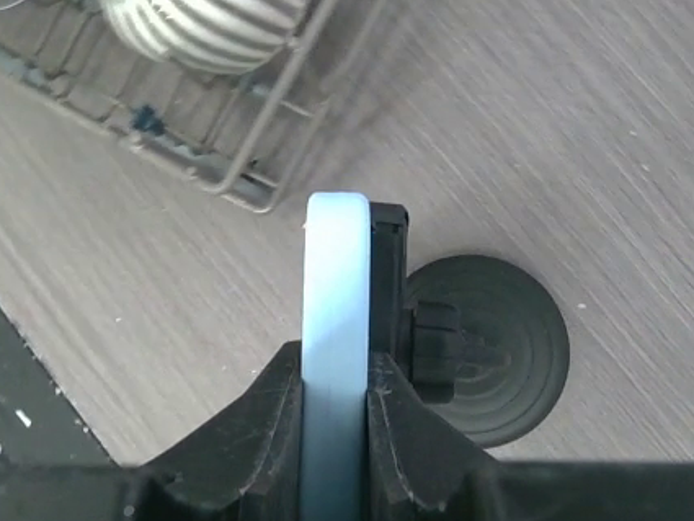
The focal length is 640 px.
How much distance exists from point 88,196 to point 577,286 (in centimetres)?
31.0

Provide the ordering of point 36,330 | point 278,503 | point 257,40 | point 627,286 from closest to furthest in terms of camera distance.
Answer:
point 278,503 → point 257,40 → point 627,286 → point 36,330

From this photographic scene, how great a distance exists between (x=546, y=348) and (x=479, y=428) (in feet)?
0.199

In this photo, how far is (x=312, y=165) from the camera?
1.311ft

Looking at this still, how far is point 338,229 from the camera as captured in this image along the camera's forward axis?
4.61 inches

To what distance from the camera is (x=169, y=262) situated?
1.328 feet

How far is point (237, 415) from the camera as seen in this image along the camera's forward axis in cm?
9.6

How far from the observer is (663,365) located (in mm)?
377

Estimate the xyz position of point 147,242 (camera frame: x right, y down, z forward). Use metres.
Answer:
(-0.127, -0.011, 0.406)

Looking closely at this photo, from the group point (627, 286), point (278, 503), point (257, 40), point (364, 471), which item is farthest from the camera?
point (627, 286)

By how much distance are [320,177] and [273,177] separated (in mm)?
30

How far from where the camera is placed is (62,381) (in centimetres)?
40.7

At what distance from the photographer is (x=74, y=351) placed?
408 millimetres

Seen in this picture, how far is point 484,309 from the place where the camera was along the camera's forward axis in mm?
372

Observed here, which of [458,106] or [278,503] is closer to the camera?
[278,503]

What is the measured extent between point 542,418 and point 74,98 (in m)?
0.353

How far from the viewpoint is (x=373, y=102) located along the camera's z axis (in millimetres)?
398

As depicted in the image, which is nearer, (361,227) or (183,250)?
(361,227)

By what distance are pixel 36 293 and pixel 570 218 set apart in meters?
0.339

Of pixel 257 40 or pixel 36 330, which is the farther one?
pixel 36 330

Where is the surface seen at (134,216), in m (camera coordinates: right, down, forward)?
(-0.135, -0.028, 0.408)

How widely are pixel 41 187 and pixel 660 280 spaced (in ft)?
1.282

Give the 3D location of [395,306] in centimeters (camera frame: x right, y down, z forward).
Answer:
(1.3, 1.3, 17.5)
